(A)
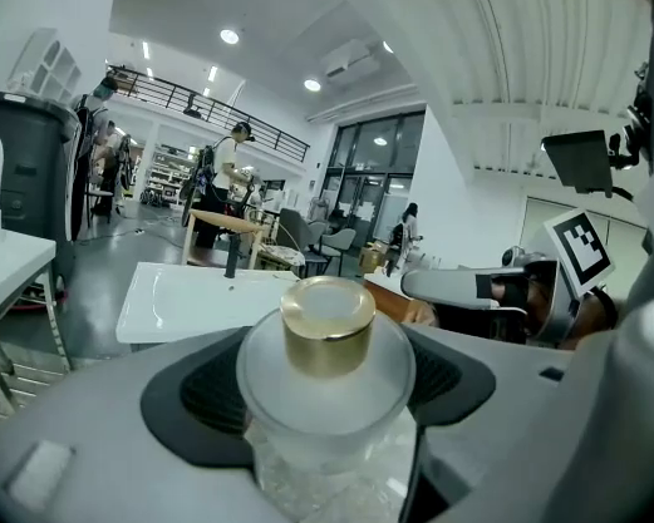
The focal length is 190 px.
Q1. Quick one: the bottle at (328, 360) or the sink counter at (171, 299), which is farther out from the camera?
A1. The sink counter

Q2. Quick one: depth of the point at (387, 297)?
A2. About 1.36 m

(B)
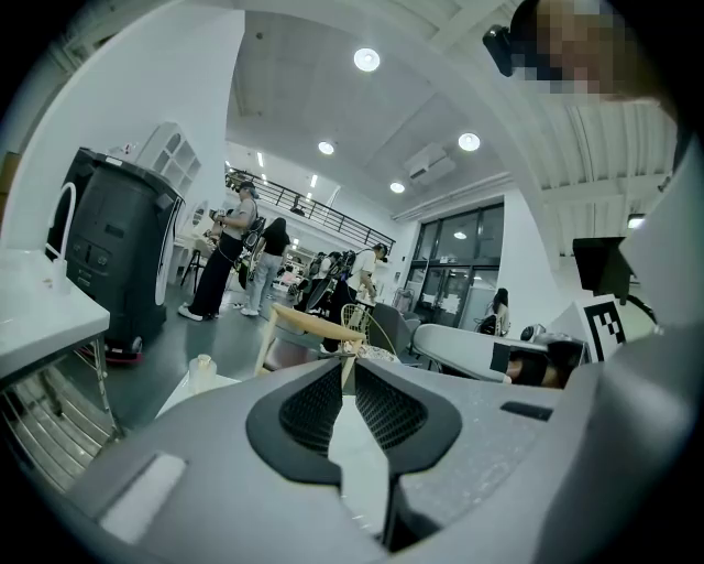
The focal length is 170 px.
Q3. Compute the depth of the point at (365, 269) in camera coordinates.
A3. About 1.90 m

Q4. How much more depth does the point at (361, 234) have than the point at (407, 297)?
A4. About 1.34 m

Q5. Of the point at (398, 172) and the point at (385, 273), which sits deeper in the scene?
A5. The point at (385, 273)

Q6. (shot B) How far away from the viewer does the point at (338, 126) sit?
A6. About 4.23 m

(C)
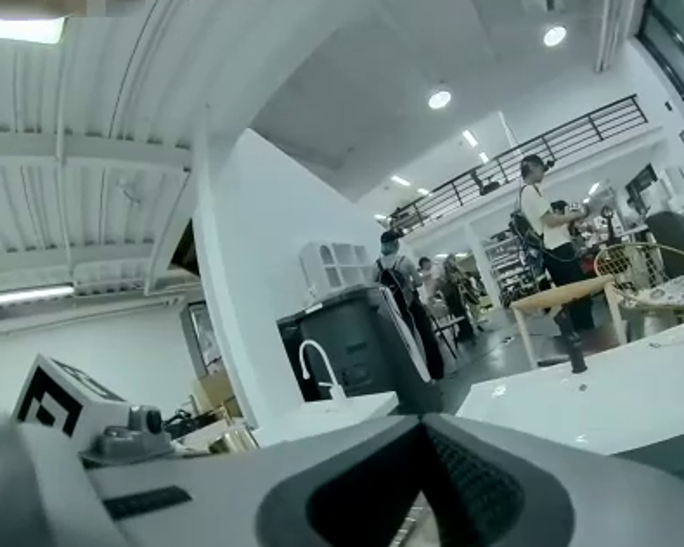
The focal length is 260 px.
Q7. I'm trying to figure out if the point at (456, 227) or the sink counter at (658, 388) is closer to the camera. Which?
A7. The sink counter at (658, 388)

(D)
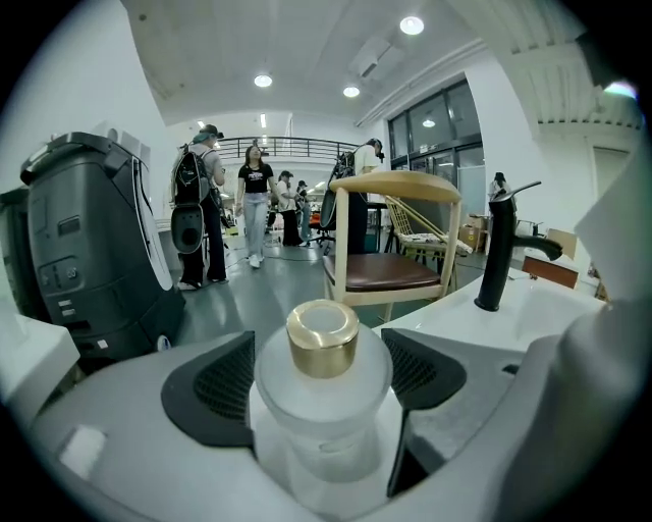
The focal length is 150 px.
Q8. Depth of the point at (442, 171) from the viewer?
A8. About 3.43 m

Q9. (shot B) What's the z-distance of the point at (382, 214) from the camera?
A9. About 7.11 m

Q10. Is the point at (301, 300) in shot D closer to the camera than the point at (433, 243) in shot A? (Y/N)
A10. Y

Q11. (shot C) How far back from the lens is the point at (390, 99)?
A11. About 5.60 m

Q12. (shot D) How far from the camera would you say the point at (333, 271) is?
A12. About 0.49 m

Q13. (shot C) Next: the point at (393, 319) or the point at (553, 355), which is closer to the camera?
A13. The point at (553, 355)

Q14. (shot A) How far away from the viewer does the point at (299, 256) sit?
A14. About 1.45 m

